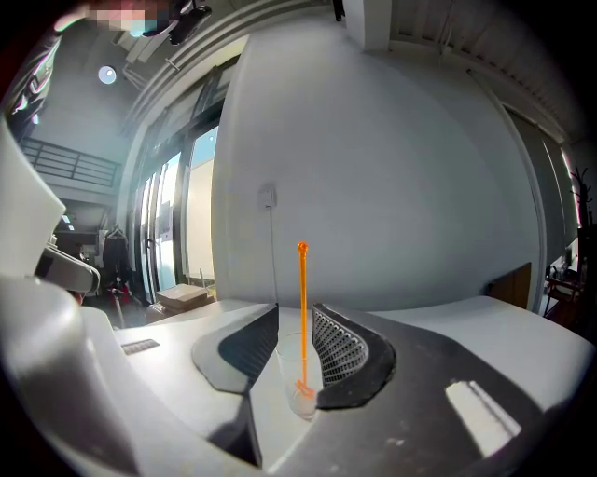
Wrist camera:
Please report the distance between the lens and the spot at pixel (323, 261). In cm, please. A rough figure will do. About 59 cm.
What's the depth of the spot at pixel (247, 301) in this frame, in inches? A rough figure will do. Around 27 in.
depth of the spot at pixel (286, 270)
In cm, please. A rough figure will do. Around 63 cm.
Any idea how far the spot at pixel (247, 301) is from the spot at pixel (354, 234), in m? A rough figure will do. Estimated: 0.62 m.
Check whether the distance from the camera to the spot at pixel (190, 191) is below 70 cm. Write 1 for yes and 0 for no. 0
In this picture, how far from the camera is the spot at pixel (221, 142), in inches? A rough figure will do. It's 30 in away.
